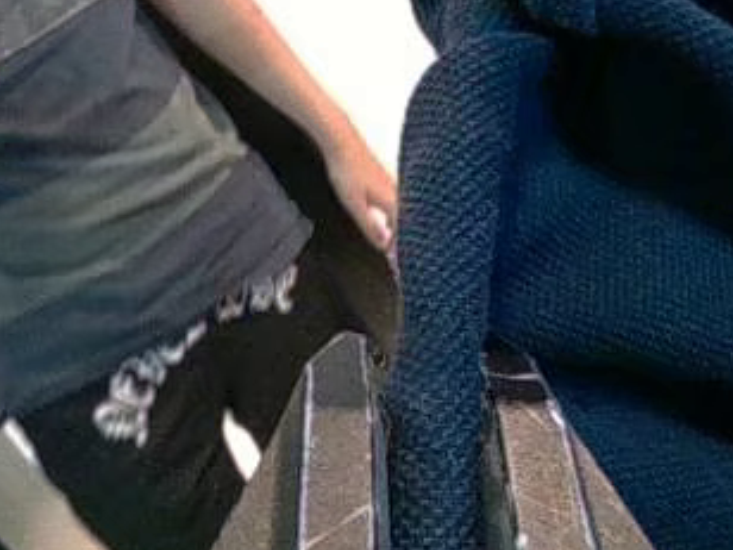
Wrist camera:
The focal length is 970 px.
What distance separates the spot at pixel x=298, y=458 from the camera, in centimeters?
7.7 cm
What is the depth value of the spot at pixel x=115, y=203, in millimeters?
825 mm
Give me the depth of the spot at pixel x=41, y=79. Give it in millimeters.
771 mm
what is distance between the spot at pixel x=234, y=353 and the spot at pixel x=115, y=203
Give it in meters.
0.186 m
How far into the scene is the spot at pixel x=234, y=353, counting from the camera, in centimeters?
91.5 cm
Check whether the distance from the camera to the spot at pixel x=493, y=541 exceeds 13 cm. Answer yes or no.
No
